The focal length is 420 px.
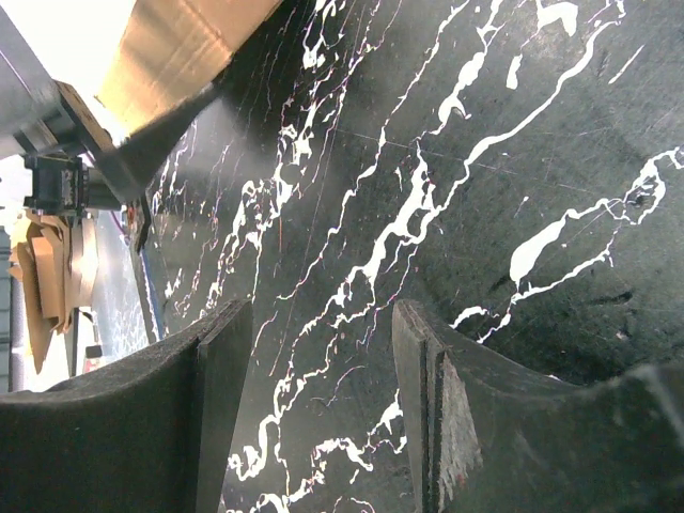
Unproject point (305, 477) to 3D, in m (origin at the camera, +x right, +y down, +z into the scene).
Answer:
(-0.023, 0.132, 0.254)

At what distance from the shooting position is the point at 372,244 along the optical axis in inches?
8.18

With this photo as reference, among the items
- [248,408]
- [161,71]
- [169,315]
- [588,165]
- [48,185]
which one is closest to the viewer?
[588,165]

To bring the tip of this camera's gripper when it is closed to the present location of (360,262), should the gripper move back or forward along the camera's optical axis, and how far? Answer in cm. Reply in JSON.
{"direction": "forward", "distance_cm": 6.5}

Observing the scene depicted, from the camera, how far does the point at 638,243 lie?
0.119 meters

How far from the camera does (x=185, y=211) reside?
43.5 cm

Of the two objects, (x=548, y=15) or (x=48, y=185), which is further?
(x=48, y=185)

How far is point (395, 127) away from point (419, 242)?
0.181ft

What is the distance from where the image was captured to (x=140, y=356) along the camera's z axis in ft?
0.304

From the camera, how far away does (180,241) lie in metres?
0.448

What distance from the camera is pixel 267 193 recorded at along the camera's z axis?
293 millimetres

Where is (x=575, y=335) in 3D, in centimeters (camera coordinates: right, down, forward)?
(7.4, 2.4, 13.2)

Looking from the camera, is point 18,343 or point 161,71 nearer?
point 161,71

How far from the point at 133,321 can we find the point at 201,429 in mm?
612

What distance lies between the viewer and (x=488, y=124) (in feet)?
0.514

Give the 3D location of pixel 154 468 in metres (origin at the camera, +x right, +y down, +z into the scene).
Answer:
(-0.034, 0.037, 0.075)

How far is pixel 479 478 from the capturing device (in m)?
0.073

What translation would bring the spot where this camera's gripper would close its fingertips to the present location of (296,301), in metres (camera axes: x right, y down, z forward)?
(-0.021, 0.009, 0.114)

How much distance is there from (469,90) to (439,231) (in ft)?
0.185

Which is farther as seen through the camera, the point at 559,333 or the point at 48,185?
the point at 48,185

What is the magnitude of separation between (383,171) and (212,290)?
0.230 metres

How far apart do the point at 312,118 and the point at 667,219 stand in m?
0.188

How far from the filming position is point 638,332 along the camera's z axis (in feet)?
0.389

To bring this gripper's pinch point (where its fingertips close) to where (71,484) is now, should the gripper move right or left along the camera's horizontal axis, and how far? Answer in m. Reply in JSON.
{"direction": "left", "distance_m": 0.029}

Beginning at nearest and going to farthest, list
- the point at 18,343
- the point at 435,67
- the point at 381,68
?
the point at 435,67 → the point at 381,68 → the point at 18,343

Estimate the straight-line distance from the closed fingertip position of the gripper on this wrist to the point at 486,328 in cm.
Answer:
6.3
